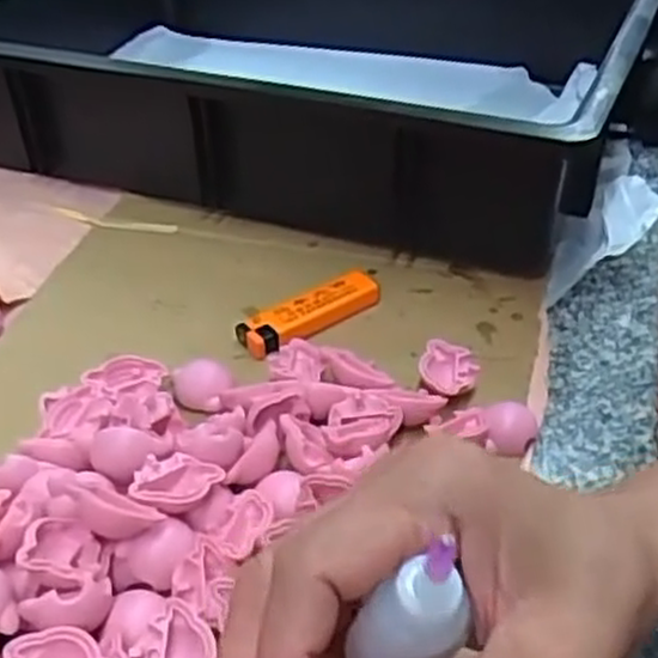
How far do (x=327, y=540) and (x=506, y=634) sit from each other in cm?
4.9

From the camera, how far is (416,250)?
0.55 metres

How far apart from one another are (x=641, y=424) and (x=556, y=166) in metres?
0.14

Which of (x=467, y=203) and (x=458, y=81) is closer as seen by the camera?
(x=467, y=203)

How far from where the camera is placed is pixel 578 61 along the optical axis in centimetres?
72.4

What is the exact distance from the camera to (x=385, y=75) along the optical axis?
31.34 inches

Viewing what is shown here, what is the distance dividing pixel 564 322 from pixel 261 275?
0.18 meters

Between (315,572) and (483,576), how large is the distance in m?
0.04

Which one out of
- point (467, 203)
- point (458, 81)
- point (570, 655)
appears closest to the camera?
point (570, 655)

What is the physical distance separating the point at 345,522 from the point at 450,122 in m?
0.30

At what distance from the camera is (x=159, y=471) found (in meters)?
0.37

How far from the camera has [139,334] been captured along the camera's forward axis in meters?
0.49

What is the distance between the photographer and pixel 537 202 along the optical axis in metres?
0.51

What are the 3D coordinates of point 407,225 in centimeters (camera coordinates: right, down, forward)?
(4.6, -6.1, 53.1)

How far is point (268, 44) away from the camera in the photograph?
80.2 cm

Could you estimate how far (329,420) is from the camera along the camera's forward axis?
411 millimetres

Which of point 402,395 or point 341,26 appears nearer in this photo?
point 402,395

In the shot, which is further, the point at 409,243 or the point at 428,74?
the point at 428,74

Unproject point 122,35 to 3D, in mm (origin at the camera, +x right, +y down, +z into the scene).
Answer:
(-173, -247, 777)

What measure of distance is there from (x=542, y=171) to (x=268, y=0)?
376 mm

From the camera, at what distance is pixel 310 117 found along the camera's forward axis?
486mm

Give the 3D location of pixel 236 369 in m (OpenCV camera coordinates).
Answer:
(-0.047, 0.021, 0.467)

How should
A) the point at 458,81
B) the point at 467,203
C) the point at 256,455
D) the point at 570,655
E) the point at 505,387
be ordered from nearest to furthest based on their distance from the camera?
the point at 570,655 → the point at 256,455 → the point at 505,387 → the point at 467,203 → the point at 458,81
